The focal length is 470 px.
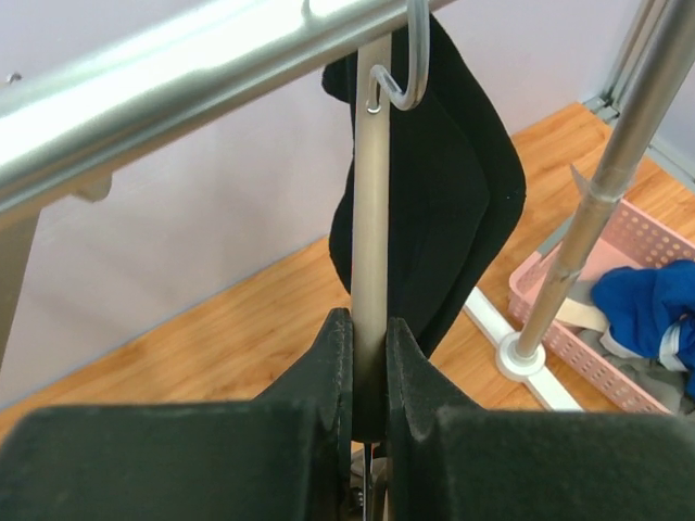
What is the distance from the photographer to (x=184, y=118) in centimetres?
8.9

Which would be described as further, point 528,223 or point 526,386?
point 528,223

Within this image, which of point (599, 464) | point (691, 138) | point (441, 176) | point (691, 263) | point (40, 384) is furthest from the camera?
point (691, 138)

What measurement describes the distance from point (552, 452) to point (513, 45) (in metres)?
0.690

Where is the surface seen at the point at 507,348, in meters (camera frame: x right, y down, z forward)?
(0.199, 0.110, 0.569)

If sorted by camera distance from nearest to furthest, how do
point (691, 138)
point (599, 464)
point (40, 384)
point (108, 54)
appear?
point (599, 464)
point (108, 54)
point (40, 384)
point (691, 138)

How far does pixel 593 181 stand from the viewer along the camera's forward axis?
0.284 metres

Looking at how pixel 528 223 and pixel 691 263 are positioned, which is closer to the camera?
pixel 691 263

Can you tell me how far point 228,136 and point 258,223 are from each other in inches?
5.90

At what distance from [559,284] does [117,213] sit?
1.437 ft

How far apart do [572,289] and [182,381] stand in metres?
0.532

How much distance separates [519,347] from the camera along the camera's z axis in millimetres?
537

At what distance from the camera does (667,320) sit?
0.504 metres

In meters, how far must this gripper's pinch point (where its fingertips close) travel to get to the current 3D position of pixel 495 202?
0.087

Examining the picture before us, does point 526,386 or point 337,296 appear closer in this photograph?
point 526,386

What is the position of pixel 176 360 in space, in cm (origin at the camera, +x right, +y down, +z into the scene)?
(-22.9, 13.5, 64.3)

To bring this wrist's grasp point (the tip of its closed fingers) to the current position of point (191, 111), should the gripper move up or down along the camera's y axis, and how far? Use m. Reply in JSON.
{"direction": "up", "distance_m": 0.048}

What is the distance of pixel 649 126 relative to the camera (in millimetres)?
224

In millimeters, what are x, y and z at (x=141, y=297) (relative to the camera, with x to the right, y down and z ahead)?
(-263, 48, 617)

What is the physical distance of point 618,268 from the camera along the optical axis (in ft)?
1.948

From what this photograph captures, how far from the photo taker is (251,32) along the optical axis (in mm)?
88

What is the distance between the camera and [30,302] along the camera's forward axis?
53.3 centimetres

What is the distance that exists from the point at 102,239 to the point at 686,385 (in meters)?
0.664

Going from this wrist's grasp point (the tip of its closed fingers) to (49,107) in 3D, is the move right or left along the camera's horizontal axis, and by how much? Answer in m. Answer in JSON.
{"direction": "left", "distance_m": 0.059}

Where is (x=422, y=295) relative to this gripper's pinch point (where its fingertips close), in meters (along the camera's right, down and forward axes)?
(0.023, -0.005, 0.048)

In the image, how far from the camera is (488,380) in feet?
1.901

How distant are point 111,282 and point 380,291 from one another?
0.526 meters
